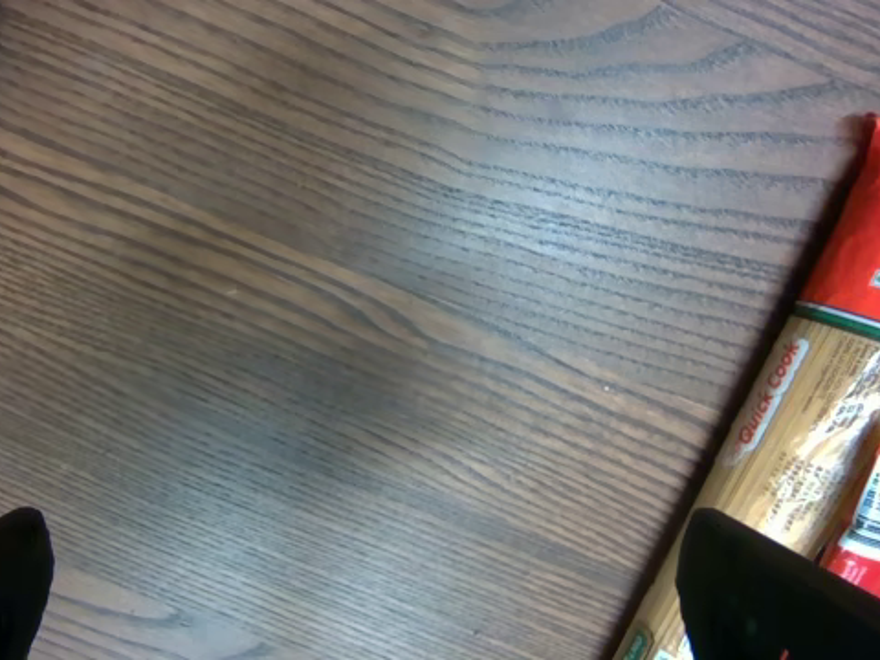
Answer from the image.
Question: you're the gripper. is the package at x=857, y=340 less than 10 centimeters from your fingertips? Format: JSON
Answer: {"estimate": false}

